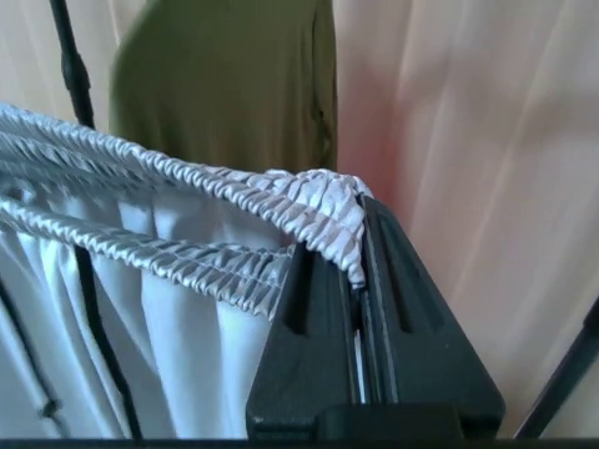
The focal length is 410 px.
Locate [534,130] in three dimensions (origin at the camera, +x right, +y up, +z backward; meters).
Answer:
(0.283, 0.113, -0.474)

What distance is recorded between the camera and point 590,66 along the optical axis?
414mm

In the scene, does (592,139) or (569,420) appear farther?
(569,420)

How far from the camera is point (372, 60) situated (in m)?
0.52

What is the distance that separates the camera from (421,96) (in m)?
0.51

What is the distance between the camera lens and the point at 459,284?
25.54 inches

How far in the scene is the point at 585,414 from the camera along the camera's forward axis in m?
0.68

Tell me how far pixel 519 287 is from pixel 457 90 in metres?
0.32

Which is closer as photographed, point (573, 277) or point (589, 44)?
point (589, 44)

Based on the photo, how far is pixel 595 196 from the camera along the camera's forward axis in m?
0.48

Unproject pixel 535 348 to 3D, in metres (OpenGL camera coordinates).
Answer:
(0.393, -0.206, -0.652)

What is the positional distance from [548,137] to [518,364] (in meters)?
0.42

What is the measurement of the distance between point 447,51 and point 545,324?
44.5 cm

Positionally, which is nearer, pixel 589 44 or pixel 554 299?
pixel 589 44

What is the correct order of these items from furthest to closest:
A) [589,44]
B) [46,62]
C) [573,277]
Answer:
[46,62], [573,277], [589,44]

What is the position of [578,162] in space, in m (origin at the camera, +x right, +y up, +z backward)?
(0.336, 0.074, -0.471)

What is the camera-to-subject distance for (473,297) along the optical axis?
0.65 metres

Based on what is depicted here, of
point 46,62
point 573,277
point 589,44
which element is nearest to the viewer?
point 589,44

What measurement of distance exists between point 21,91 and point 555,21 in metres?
0.97

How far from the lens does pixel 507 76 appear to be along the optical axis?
455 mm

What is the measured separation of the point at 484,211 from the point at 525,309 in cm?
18.9

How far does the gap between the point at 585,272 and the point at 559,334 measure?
130mm

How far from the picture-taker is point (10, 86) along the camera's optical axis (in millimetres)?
879
